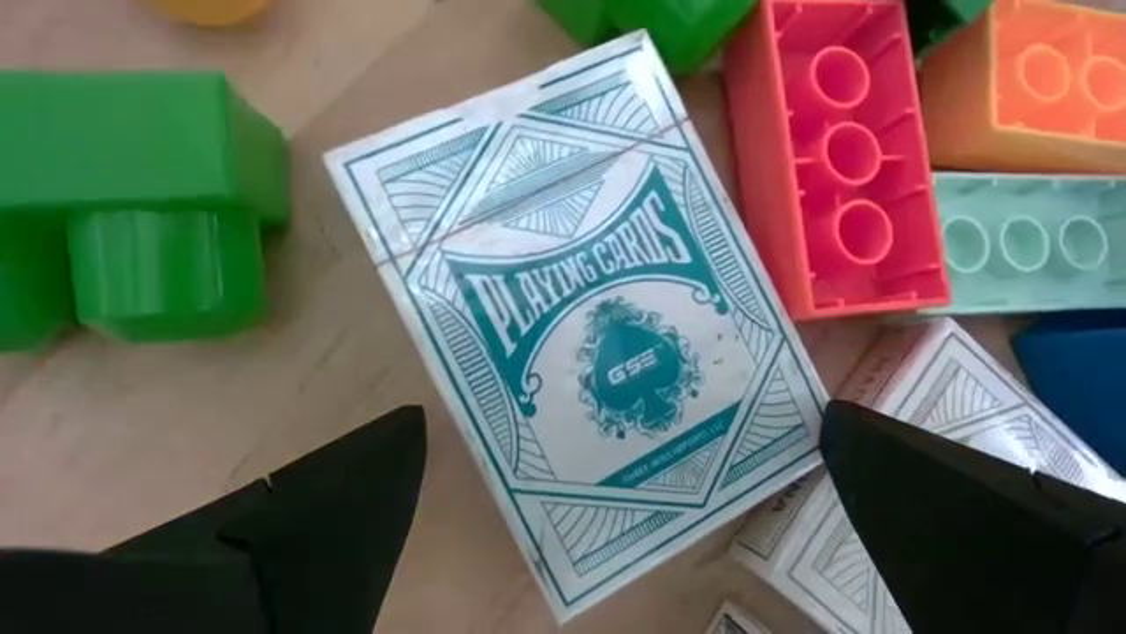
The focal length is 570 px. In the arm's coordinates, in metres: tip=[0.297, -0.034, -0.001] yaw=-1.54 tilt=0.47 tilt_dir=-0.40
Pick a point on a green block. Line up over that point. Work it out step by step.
Green block: at (134, 201)
Spot straight below the gripper: (620, 422)
Gap right in the image ≈ -0.080 m
Gap up in the image ≈ 0.035 m
Image right, in the arm's axes = (cos(yaw), sin(yaw)) = (cos(-1.54), sin(-1.54)) = (0.031, -1.000)
Image up, in the arm's axes = (-sin(yaw), cos(yaw)) = (1.000, 0.031)
Move = gap right * image right + gap up * image up = -0.080 * (0.031, -1.000) + 0.035 * (1.000, 0.031) = (0.033, 0.081) m
Target = tip + move = (0.297, -0.034) + (0.033, 0.081) = (0.330, 0.047) m
Length of the move = sqrt(0.033^2 + 0.081^2) = 0.087 m
Already lined up (within 0.02 m)? 0.087 >= 0.02, so no
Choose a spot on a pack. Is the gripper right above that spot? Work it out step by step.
Pack: at (590, 317)
Spot straight below the gripper: (620, 422)
Gap right in the image ≈ -0.007 m
Gap up in the image ≈ 0.019 m
Image right, in the arm's axes = (cos(yaw), sin(yaw)) = (cos(-1.54), sin(-1.54)) = (0.031, -1.000)
Image up, in the arm's axes = (-sin(yaw), cos(yaw)) = (1.000, 0.031)
Move = gap right * image right + gap up * image up = -0.007 * (0.031, -1.000) + 0.019 * (1.000, 0.031) = (0.019, 0.008) m
Target = tip + move = (0.297, -0.034) + (0.019, 0.008) = (0.316, -0.026) m
Length of the move = sqrt(0.019^2 + 0.008^2) = 0.021 m
Lined up (within 0.02 m)? 0.021 >= 0.02, so no
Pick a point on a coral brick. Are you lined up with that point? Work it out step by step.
Coral brick: at (827, 159)
Spot straight below the gripper: (620, 422)
Gap right in the image ≈ 0.042 m
Gap up in the image ≈ 0.052 m
Image right, in the arm's axes = (cos(yaw), sin(yaw)) = (cos(-1.54), sin(-1.54)) = (0.031, -1.000)
Image up, in the arm's axes = (-sin(yaw), cos(yaw)) = (1.000, 0.031)
Move = gap right * image right + gap up * image up = 0.042 * (0.031, -1.000) + 0.052 * (1.000, 0.031) = (0.053, -0.040) m
Target = tip + move = (0.297, -0.034) + (0.053, -0.040) = (0.350, -0.074) m
Length of the move = sqrt(0.053^2 + (-0.040)^2) = 0.066 m
Lined up (within 0.02 m)? 0.066 >= 0.02, so no
